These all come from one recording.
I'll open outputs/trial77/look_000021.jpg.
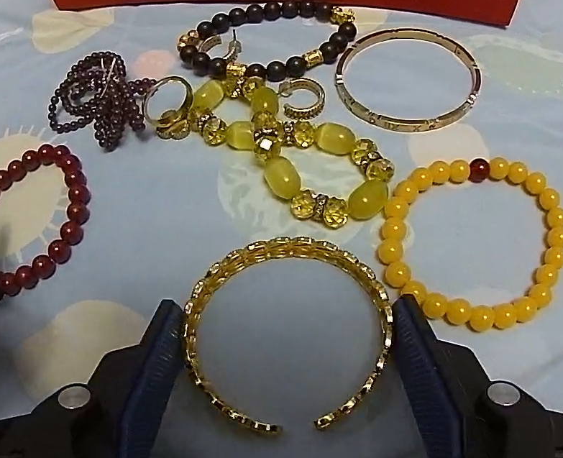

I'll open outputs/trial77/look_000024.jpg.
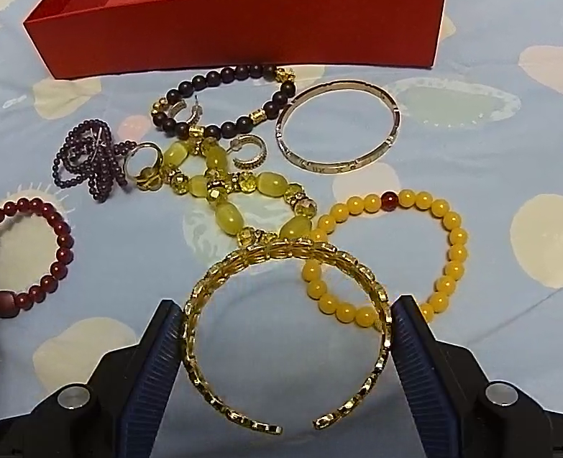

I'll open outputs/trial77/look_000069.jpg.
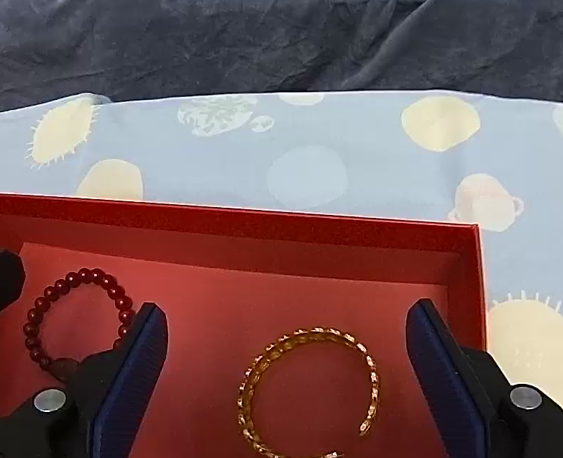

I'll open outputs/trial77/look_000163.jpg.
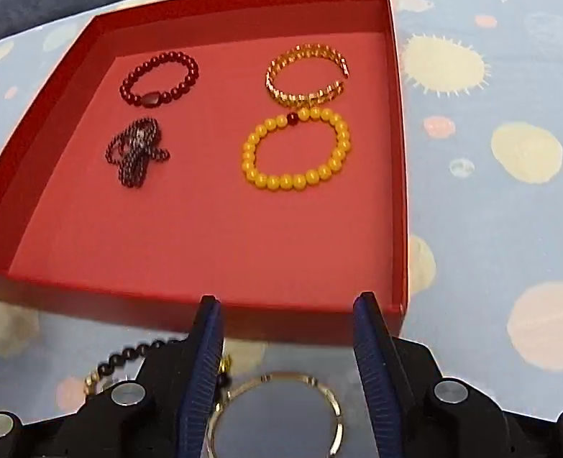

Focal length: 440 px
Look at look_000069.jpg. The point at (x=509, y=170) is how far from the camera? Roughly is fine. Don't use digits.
Twenty-two centimetres
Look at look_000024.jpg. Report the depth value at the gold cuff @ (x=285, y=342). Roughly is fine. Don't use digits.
Sixteen centimetres
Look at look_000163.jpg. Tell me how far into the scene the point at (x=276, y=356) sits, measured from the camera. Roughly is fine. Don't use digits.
Twenty centimetres
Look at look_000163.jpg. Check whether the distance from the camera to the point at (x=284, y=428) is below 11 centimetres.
No
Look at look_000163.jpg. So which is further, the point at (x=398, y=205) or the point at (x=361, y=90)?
The point at (x=361, y=90)
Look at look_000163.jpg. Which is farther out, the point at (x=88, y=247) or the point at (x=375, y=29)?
The point at (x=375, y=29)
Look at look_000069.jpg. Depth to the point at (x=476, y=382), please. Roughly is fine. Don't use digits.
Eight centimetres
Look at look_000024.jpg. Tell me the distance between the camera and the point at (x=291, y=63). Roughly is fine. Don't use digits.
Twenty-three centimetres
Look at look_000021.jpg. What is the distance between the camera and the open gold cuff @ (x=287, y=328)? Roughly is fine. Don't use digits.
Thirteen centimetres
